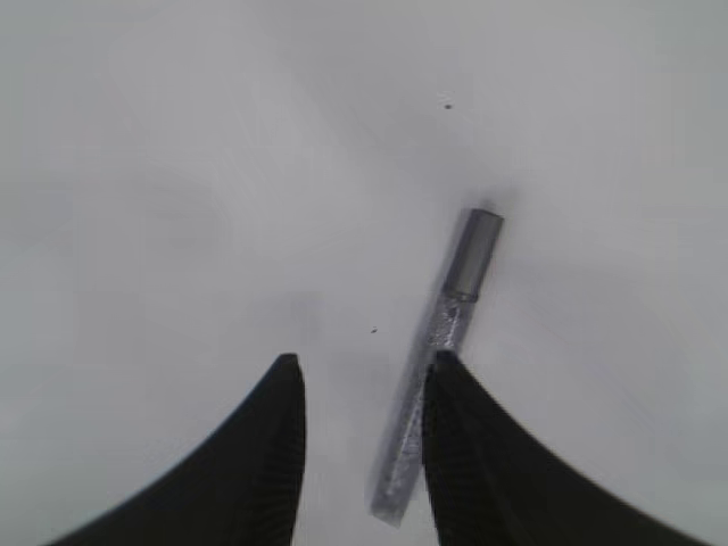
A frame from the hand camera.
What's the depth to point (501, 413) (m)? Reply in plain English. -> Roughly 0.091 m.
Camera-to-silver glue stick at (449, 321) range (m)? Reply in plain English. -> Estimated at 0.207 m.
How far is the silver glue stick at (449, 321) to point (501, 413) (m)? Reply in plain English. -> Close to 0.116 m.
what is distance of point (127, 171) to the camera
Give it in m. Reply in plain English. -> Roughly 0.213 m from the viewpoint.
